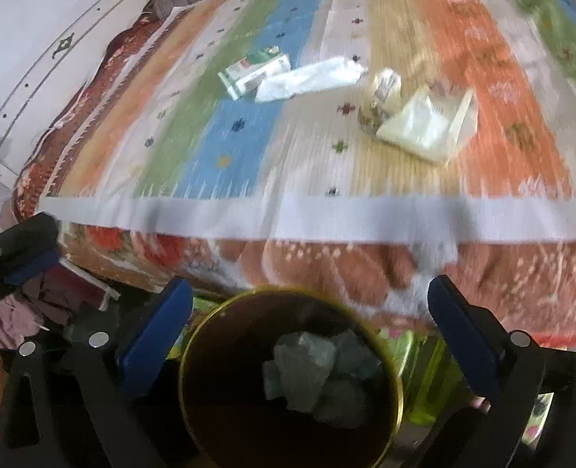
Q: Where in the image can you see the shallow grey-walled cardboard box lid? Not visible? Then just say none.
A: none
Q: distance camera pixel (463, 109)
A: 0.200 m
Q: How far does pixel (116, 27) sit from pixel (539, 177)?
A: 1.529 m
